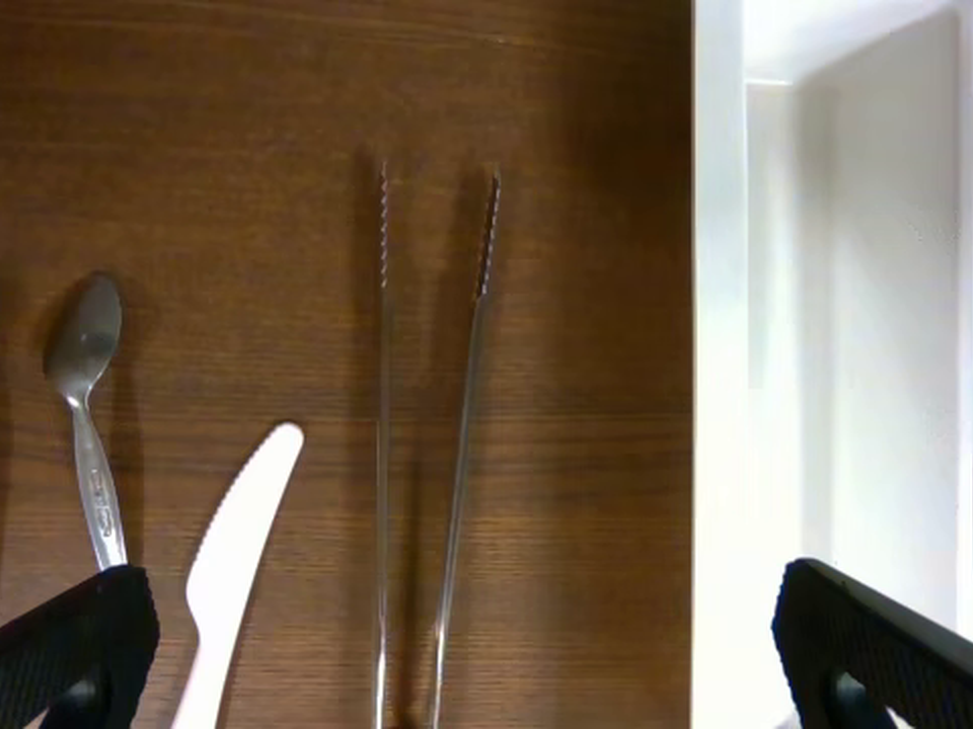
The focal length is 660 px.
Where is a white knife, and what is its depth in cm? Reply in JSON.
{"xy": [228, 559], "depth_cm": 23.7}
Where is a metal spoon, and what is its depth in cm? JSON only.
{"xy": [84, 347], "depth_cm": 23.3}
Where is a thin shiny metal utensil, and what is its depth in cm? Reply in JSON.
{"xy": [493, 211], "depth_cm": 24.8}
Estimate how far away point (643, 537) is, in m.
0.252
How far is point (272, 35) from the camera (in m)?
0.242
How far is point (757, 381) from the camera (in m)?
0.256
